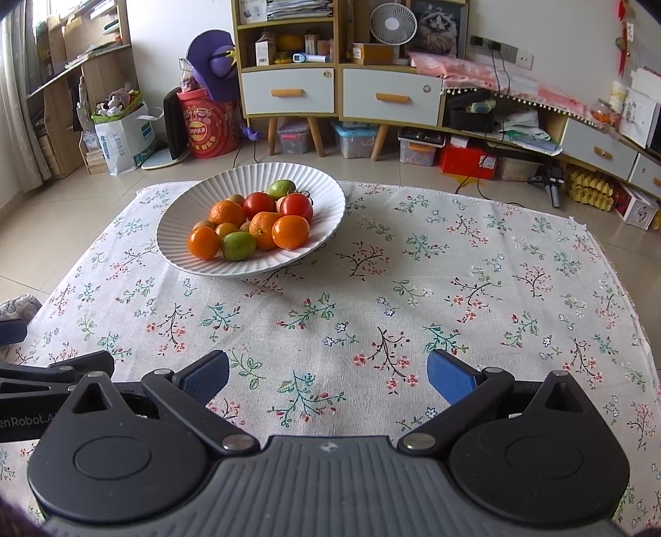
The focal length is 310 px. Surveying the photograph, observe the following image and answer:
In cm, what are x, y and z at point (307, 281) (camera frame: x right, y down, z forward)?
(-1.9, 0.1, 28.8)

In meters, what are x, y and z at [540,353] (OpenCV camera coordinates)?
(0.193, 0.066, 0.225)

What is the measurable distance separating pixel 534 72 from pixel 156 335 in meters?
1.592

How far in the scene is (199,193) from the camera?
1.159ft

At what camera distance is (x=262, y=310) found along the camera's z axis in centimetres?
26.6

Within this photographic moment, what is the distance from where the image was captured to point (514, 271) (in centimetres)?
29.8

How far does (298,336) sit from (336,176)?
95.0 cm

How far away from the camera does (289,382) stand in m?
0.221

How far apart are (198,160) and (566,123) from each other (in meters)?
1.585

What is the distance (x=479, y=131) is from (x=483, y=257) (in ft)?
2.984

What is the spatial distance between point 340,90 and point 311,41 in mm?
274

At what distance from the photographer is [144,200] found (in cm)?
42.4

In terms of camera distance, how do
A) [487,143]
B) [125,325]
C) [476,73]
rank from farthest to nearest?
[487,143]
[476,73]
[125,325]

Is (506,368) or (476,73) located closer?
(506,368)

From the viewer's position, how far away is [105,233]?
372 mm

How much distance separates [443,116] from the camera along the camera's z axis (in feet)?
3.152

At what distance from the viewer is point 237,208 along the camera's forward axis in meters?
0.313

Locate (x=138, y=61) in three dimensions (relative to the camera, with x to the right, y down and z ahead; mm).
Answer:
(-1025, -1189, 1104)

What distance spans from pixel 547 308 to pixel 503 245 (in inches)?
3.96

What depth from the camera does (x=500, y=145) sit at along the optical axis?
3.166 feet

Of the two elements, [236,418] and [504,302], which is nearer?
[236,418]

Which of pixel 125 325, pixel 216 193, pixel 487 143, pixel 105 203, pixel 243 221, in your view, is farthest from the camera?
pixel 105 203

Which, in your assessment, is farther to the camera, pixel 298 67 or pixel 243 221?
pixel 298 67
